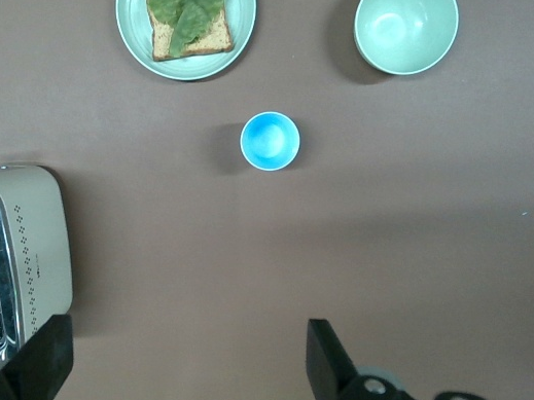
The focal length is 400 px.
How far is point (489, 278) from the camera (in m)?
0.622
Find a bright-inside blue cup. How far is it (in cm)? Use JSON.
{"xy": [270, 138], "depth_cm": 59.1}
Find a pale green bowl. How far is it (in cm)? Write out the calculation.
Position in the image: (407, 14)
Opposite edges: (355, 22), (457, 22)
Apparent size = 457 - 355 = 102 px
Actual size ≈ 13.0 cm
Depth = focal length · actual size / apparent size = 400 · 13.0 / 102 = 51.0 cm
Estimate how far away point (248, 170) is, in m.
0.614
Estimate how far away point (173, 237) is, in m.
0.632
